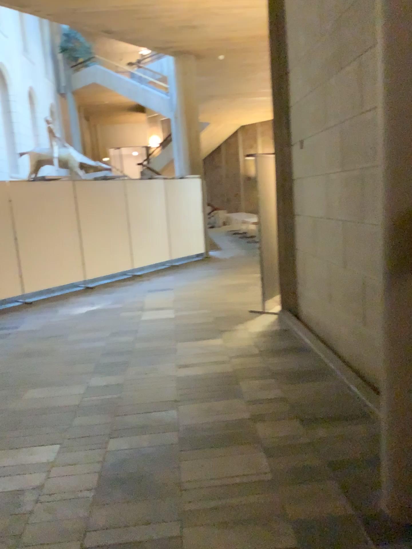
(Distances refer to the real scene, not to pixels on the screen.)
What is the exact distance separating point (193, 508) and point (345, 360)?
2.09 metres

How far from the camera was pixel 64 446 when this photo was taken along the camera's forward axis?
2875 millimetres

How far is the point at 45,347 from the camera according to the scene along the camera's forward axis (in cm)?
484

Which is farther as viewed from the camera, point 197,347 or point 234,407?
point 197,347

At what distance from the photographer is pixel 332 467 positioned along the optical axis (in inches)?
96.6

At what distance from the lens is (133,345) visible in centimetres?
472

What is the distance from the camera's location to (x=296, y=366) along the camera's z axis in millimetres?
3889

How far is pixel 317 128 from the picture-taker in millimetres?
4129

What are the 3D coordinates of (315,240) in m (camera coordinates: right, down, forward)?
(1.10, -0.28, 4.49)

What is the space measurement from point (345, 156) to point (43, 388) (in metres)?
3.10

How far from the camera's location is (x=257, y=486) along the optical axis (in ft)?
7.70

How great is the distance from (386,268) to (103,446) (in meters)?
2.03

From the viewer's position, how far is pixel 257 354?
4.25m

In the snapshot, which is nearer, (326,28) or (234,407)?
(234,407)

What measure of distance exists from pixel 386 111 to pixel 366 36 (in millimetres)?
1599

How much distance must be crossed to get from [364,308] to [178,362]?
5.66ft

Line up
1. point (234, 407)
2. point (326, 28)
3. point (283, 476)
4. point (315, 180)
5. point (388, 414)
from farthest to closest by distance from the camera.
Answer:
point (315, 180), point (326, 28), point (234, 407), point (283, 476), point (388, 414)

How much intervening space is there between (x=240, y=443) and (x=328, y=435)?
1.78ft

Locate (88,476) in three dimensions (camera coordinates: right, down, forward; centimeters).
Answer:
(-66, 117, 254)

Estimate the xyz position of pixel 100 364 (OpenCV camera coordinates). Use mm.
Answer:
(-974, 898, 4230)

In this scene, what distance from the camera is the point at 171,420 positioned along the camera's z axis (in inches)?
122

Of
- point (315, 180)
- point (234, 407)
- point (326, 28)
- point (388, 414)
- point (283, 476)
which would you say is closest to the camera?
point (388, 414)
